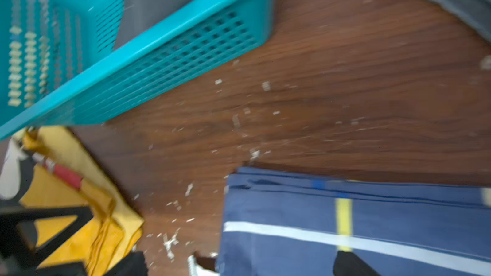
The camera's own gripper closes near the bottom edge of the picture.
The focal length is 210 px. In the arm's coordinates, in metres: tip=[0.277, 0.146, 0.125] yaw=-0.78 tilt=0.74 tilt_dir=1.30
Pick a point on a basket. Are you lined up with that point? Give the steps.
Basket: pixel (220, 25)
Going straight down, the gripper lands at: (273, 225)
Gap right in the image: about -0.020 m
Gap up in the image: about 0.144 m
Image right, in the arm's axes = (cos(yaw), sin(yaw)) = (cos(-0.78), sin(-0.78)) = (0.711, -0.703)
Image up, in the arm's axes = (-sin(yaw), cos(yaw)) = (0.703, 0.711)
Move = gap right * image right + gap up * image up = -0.020 * (0.711, -0.703) + 0.144 * (0.703, 0.711) = (0.087, 0.116) m
New position = tip + move = (0.277, 0.146) + (0.087, 0.116) = (0.364, 0.262) m
Distance to move = sqrt(0.087^2 + 0.116^2) = 0.145 m
Lined up (within 0.02 m)? 0.145 >= 0.02, so no
